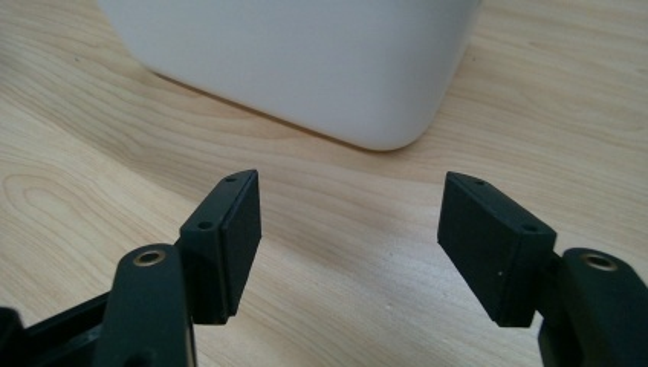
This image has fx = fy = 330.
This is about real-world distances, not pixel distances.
distance from the spot at pixel (456, 98) to the spot at pixel (474, 123)? About 0.026 meters, straight-line.
Tell me how much more distant the spot at pixel (194, 136) is than the spot at pixel (54, 335). by 0.171 meters
How far into the scene is the spot at pixel (474, 123), counting from the camera? It's roughly 0.228 meters from the lens.
How far from the spot at pixel (589, 279) is the spot at pixel (233, 57)? Approximately 0.195 meters.
Estimate the camera's range to the spot at pixel (164, 75). Somewhere near 0.270 meters.
